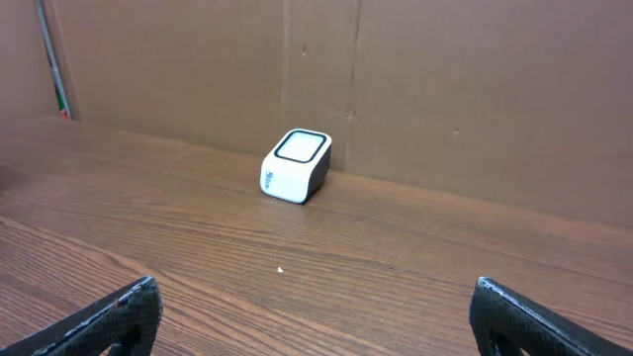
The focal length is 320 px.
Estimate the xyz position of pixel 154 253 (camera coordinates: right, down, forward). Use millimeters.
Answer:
(-198, 96, 397)

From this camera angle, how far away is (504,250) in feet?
1.45

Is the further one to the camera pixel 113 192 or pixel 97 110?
pixel 97 110

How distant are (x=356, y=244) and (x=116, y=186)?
1.394 feet

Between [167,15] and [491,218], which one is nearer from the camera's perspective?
[491,218]

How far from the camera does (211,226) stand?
456 millimetres

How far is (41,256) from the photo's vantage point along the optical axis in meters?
0.38

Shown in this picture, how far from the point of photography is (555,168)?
52.6cm

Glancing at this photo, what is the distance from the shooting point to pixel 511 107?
1.695 feet

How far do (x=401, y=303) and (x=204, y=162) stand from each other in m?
0.49

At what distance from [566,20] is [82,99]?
1.10 metres

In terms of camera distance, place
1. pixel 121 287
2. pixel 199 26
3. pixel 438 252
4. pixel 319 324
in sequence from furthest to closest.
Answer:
pixel 199 26 > pixel 438 252 > pixel 121 287 > pixel 319 324

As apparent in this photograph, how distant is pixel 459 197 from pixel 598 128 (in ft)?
0.74

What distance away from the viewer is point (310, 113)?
650mm

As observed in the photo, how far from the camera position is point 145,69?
0.77 metres

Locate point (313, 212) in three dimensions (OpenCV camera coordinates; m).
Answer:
(-0.001, 0.056, 0.509)

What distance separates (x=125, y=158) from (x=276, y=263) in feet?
1.53

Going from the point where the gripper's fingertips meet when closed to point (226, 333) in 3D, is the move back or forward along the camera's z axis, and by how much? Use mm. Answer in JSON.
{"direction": "forward", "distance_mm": 205}

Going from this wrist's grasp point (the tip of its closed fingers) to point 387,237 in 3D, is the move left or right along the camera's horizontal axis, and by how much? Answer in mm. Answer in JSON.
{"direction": "right", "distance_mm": 105}

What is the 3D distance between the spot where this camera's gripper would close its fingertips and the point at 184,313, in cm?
27.6

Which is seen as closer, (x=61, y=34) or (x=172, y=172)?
(x=172, y=172)

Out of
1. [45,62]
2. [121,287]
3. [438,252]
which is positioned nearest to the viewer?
[121,287]

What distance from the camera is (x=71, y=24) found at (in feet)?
2.63

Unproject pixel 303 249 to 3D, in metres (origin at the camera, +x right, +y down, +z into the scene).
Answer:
(-0.014, 0.096, 0.422)

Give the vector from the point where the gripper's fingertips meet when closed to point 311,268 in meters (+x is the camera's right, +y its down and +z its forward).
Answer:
(-0.003, 0.077, 0.293)

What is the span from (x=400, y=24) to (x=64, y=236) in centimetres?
58.8

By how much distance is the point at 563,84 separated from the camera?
1.580 ft
